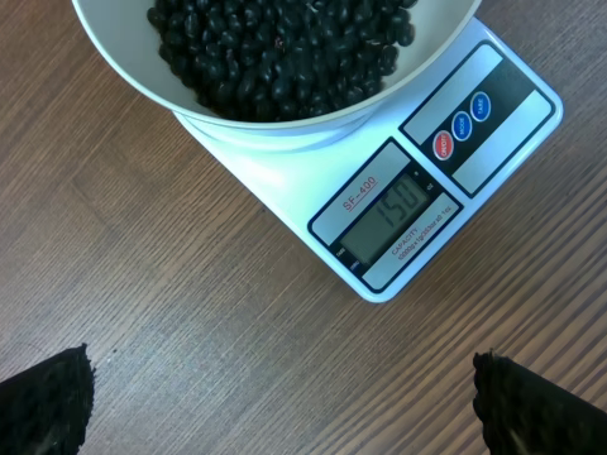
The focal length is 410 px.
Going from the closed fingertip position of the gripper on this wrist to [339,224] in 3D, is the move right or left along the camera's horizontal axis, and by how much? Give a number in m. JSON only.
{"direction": "right", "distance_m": 0.023}

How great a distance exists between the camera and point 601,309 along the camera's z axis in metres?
0.233

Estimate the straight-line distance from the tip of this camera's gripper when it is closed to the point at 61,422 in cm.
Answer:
4.9

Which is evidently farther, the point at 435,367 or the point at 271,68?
the point at 435,367

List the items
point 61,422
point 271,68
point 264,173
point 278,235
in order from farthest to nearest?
point 278,235, point 264,173, point 271,68, point 61,422

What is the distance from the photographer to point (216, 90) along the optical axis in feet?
0.636

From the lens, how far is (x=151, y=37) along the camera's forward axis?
0.652 feet

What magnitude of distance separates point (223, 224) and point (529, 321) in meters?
0.187

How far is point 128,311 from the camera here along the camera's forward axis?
0.252 metres

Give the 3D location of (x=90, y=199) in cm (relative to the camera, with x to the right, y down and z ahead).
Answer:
(-13.6, -1.8, 25.8)

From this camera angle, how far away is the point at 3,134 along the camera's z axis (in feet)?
0.870

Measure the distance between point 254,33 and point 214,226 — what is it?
112 millimetres

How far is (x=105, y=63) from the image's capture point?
10.32 inches

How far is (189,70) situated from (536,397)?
193 millimetres

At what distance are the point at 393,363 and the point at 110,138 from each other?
8.79 inches

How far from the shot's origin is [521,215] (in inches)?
9.38

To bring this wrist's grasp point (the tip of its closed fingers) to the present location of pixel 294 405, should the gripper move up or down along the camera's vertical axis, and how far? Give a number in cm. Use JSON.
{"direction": "down", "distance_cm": 7.1}

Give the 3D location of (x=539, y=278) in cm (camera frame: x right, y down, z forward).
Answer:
(13.5, 2.9, 23.6)

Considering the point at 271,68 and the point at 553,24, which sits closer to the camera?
the point at 271,68

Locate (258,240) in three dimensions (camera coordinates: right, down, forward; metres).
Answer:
(-0.027, 0.008, 0.248)

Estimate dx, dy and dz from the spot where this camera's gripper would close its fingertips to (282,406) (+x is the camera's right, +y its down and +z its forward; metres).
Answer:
(-0.009, 0.072, 0.147)

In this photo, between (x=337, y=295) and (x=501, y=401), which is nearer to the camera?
(x=501, y=401)

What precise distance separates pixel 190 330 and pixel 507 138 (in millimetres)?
212

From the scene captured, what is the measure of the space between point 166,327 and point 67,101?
160mm

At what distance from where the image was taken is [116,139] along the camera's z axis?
0.259m

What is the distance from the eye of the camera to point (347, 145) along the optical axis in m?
0.222

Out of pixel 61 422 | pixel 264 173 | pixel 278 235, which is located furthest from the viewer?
pixel 278 235
